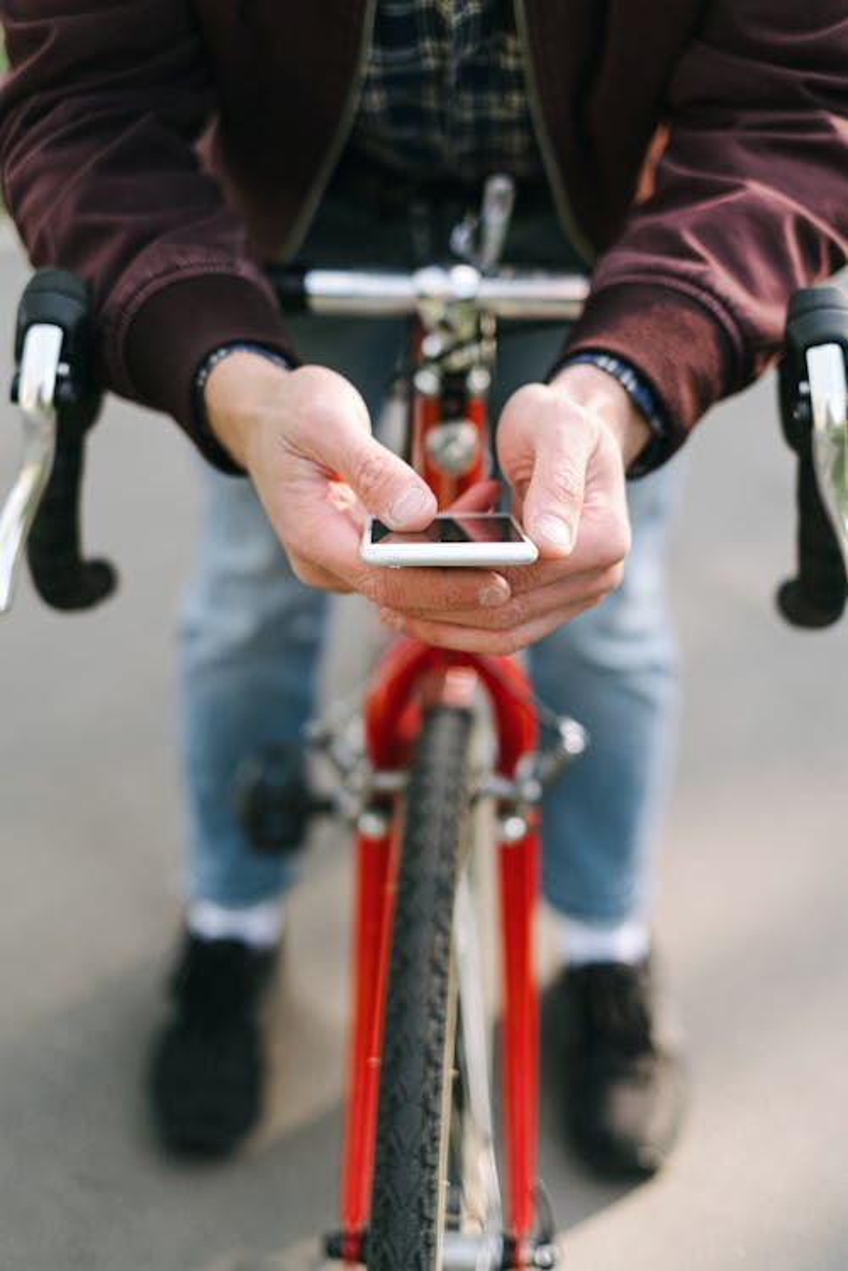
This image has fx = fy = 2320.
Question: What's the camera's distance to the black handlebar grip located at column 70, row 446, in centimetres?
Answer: It's roughly 128.2 centimetres from the lens.

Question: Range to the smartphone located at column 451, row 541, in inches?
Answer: It's about 42.5 inches away.

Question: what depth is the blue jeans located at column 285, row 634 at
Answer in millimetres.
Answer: About 1662 millimetres from the camera.

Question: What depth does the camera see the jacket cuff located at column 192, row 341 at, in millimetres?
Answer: Looks like 1229 millimetres.

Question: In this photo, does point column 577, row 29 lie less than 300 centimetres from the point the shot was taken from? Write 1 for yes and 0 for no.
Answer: 1

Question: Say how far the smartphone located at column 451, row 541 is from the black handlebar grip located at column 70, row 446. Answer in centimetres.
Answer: It's about 29.8 centimetres.

